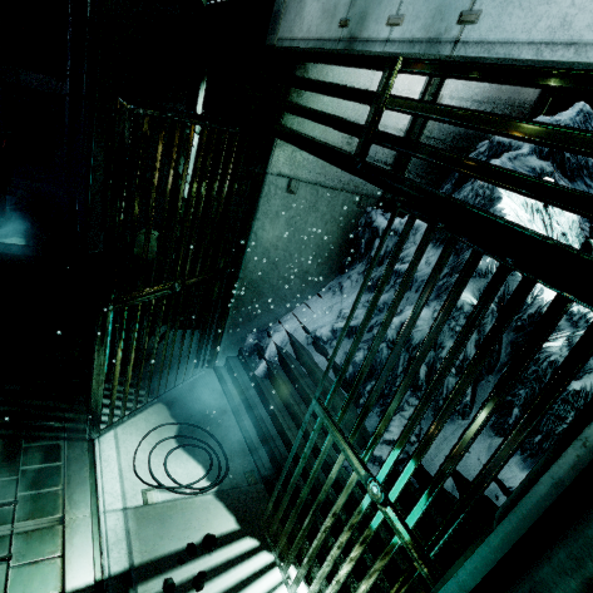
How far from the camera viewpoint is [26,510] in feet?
9.64

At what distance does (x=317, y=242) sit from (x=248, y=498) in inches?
118

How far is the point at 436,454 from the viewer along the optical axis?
3.42 metres

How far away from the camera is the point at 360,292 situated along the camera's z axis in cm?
252

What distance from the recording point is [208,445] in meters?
4.06

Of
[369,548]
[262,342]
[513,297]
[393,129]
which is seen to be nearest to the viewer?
[513,297]

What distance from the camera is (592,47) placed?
4.80 feet

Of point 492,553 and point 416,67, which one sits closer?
point 492,553

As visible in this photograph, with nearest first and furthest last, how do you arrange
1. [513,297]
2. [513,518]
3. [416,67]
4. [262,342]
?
1. [513,518]
2. [513,297]
3. [416,67]
4. [262,342]

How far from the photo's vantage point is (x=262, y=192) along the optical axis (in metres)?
4.41

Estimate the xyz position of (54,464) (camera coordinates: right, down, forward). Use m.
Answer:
(-2.14, 1.49, 3.36)

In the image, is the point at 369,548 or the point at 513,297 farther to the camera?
the point at 369,548

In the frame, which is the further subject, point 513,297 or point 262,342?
point 262,342

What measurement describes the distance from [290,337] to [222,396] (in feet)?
3.67

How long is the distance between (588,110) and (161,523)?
6018 mm

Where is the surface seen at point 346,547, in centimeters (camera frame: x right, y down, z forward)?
(41, 208, 321)

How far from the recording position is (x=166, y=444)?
3.93 meters

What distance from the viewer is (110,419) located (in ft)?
12.4

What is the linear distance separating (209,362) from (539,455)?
3.72m

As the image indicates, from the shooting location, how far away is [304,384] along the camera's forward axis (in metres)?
4.50

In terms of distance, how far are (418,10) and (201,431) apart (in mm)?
3936

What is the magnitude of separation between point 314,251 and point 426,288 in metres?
3.08

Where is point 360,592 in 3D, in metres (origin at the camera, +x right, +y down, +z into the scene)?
(0.38, 1.79, 2.32)
